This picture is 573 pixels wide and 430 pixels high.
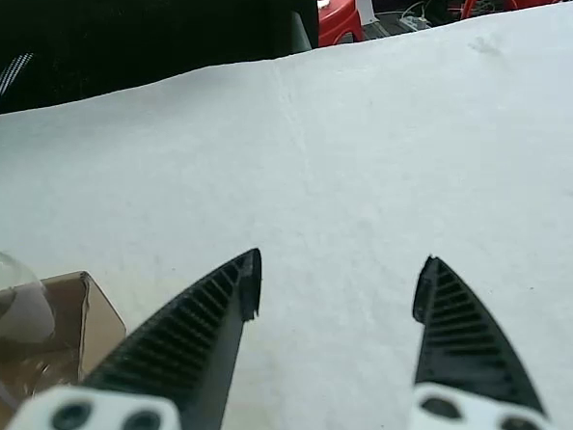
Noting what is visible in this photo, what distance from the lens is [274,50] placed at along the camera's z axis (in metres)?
0.552

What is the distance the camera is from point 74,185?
338 millimetres

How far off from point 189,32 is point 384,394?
1.460 ft

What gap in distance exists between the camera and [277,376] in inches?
8.54

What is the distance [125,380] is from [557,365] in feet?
0.649

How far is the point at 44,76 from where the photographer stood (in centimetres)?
51.8

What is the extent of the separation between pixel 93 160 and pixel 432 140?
0.270 meters

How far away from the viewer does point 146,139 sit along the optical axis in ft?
1.219

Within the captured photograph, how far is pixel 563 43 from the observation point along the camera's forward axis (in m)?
0.407

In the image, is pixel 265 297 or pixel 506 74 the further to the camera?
pixel 506 74

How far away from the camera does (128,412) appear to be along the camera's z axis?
0.075 metres

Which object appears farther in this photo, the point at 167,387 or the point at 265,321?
the point at 265,321

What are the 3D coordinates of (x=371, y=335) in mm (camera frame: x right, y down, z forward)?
(44, 62, 223)

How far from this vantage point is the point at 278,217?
0.289m

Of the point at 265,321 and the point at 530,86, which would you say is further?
the point at 530,86

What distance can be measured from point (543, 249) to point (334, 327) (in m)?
0.129

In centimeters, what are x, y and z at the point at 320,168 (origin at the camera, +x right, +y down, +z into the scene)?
(2.5, -3.4, 31.9)

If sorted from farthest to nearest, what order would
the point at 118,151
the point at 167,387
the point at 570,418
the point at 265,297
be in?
the point at 118,151 > the point at 265,297 > the point at 570,418 > the point at 167,387

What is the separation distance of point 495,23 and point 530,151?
0.699 ft

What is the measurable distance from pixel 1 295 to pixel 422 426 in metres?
0.150

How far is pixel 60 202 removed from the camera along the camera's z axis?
32.5 cm

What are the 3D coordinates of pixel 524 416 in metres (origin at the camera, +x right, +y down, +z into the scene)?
(0.042, 0.036, 0.077)

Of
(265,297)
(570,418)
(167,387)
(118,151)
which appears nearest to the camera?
(167,387)
